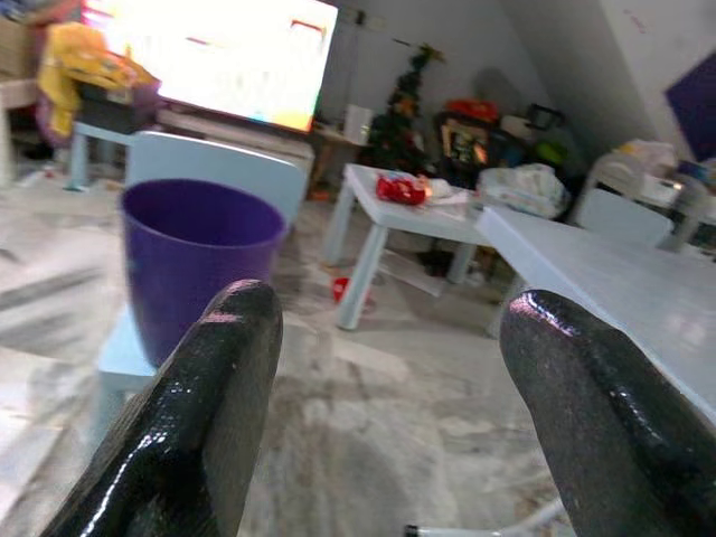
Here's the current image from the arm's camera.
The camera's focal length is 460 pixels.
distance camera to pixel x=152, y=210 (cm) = 84.2
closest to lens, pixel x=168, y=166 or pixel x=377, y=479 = pixel x=168, y=166
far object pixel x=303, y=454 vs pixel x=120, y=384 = pixel x=303, y=454
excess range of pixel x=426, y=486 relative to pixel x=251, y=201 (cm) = 22.8
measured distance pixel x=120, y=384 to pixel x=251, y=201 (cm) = 41.0
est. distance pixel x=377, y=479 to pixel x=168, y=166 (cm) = 86.0
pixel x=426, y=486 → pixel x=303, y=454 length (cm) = 31.3
